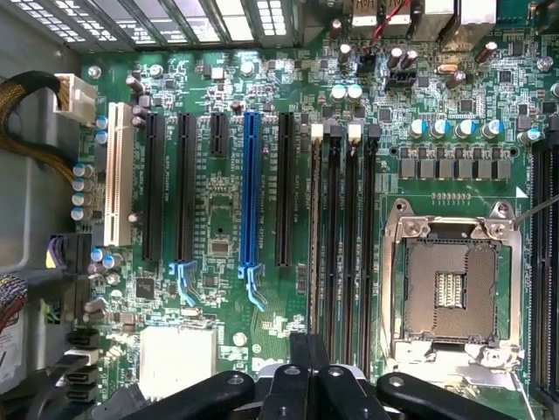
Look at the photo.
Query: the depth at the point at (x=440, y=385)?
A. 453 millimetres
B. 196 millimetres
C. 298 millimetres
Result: B
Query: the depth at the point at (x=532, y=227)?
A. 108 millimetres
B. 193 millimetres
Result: B
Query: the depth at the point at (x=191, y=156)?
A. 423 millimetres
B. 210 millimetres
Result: B
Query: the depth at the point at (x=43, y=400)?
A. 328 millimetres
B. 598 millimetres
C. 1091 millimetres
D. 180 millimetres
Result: D
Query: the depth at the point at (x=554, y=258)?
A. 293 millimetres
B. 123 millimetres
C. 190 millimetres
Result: C
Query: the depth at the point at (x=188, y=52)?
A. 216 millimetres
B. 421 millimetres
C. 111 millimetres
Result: A
